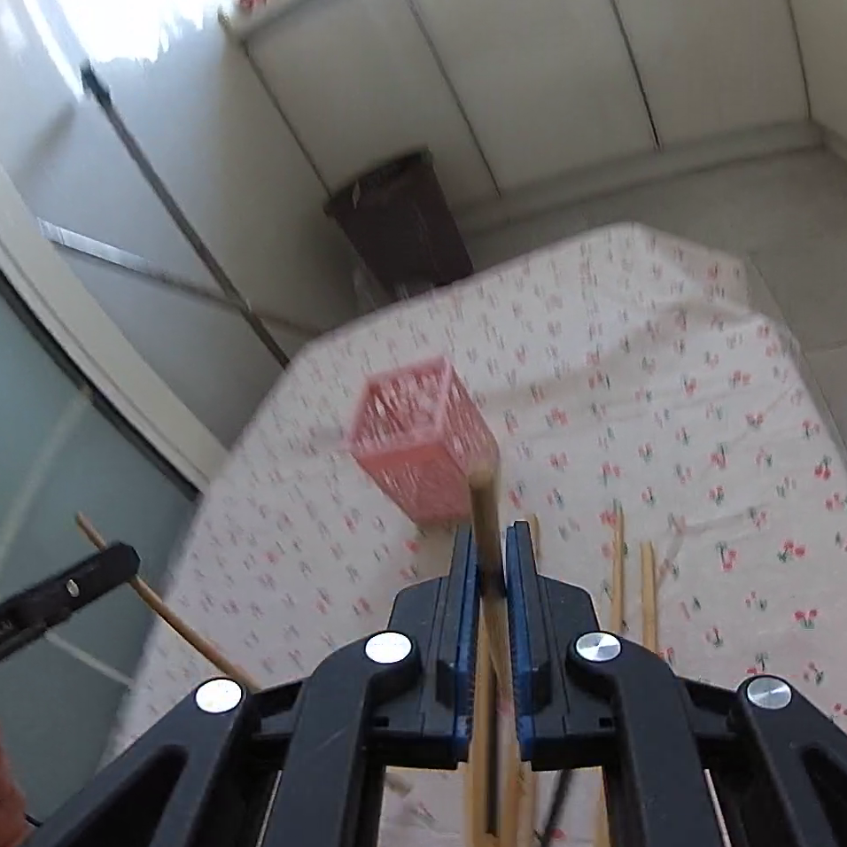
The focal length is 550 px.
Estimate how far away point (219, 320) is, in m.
0.84
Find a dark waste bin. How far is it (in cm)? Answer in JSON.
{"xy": [392, 213], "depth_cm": 100.6}
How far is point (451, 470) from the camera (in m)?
0.37
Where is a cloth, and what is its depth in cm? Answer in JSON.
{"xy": [623, 372], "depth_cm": 44.2}
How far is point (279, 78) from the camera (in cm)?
103.7
